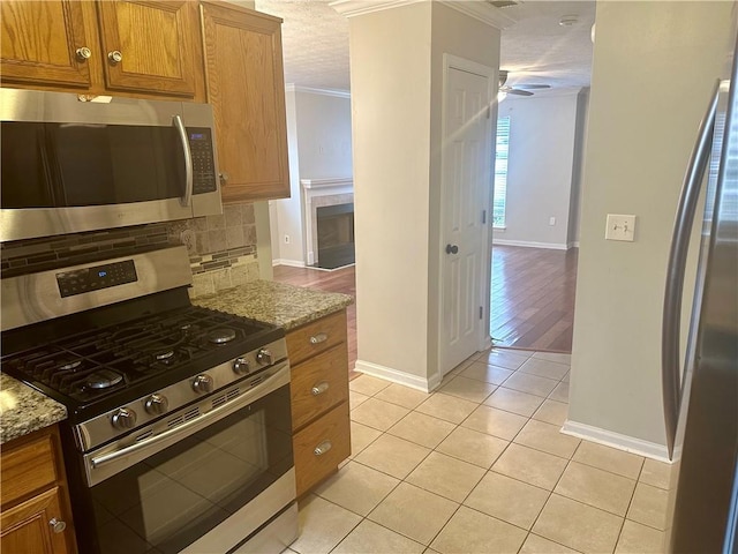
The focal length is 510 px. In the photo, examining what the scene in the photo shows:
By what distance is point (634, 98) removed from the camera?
2260 mm

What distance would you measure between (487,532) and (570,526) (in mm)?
343

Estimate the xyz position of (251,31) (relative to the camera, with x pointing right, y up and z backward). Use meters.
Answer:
(-0.46, 0.95, -1.98)

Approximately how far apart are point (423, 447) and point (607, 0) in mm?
2278

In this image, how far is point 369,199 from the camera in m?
3.29

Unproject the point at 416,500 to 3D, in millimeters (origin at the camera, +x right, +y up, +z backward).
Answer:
(212, -987, -2246)

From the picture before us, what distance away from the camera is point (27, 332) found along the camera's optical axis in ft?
5.21

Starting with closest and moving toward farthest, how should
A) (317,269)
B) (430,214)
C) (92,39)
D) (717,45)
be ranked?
(92,39), (717,45), (430,214), (317,269)

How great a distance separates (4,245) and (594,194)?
93.9 inches

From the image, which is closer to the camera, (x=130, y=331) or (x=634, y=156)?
(x=130, y=331)

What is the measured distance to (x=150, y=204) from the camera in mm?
1680

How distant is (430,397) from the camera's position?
319 centimetres

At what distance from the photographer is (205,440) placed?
5.20 feet

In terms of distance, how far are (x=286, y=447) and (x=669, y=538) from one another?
1400 millimetres

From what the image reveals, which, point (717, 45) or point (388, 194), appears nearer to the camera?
point (717, 45)

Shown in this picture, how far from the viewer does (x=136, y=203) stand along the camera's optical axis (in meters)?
1.64

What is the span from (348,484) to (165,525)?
101 cm

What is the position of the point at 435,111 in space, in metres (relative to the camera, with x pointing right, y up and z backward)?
(0.39, 0.96, -2.96)

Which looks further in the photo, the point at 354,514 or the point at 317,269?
the point at 317,269

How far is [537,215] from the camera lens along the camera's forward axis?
7.96 meters

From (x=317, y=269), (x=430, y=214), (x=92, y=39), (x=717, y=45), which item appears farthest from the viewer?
(x=317, y=269)

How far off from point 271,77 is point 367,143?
1205 mm

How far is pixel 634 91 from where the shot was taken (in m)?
2.25
